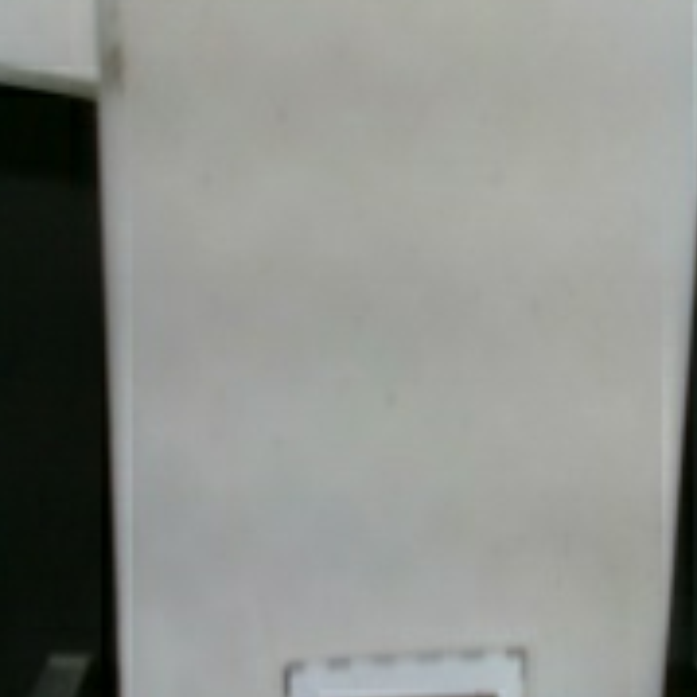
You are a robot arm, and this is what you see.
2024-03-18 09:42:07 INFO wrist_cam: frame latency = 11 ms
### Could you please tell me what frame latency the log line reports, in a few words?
11 ms

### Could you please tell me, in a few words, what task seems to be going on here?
No clear task is visible

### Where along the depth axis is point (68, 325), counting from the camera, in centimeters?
22.7 cm.

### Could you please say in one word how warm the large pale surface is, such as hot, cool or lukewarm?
Unknown

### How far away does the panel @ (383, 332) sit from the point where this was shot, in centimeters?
6.6 cm.

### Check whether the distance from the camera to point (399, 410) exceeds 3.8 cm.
Yes.

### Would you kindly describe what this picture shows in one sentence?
The picture is a blurry close-up of a plain, pale grey upright surface with dark areas on both sides, part of another pale surface at the upper left, and a lighter rectangle with a dark, broken outline at the bottom edge.

